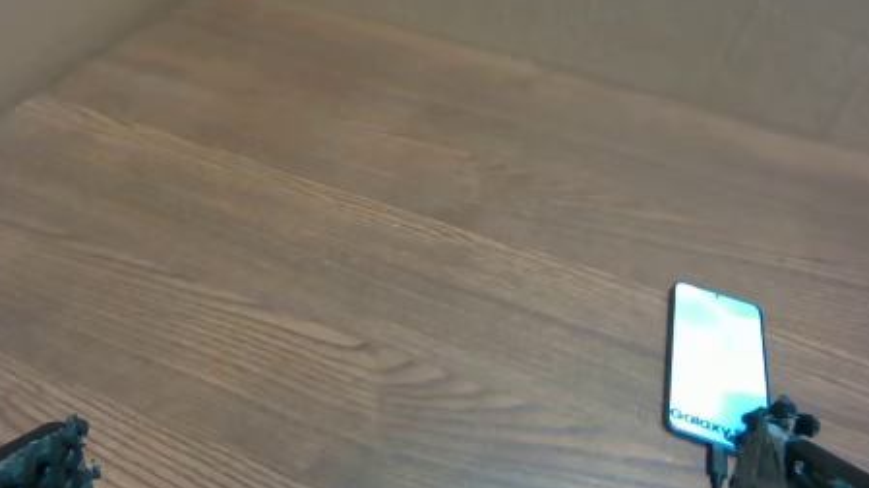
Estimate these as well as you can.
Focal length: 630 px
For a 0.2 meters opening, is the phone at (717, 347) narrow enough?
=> yes
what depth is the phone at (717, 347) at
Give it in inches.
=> 20.2 inches
